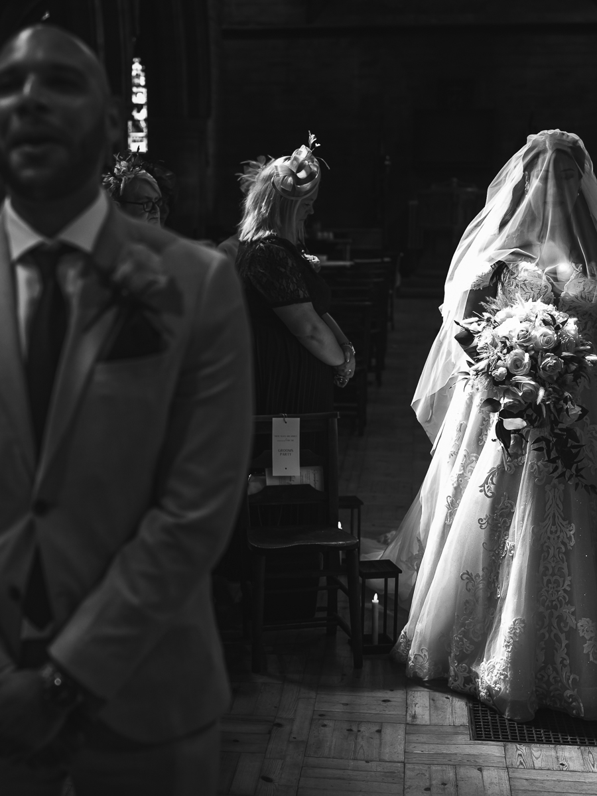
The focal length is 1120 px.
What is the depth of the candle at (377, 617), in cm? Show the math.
Edges: (376, 592), (376, 642)
True size ≈ 20.6 cm
Size in pixels = 642 − 592 = 50 px
Distance from the camera = focal length × true size / size in pixels = 1120 × 20.6 / 50 = 461.4 cm
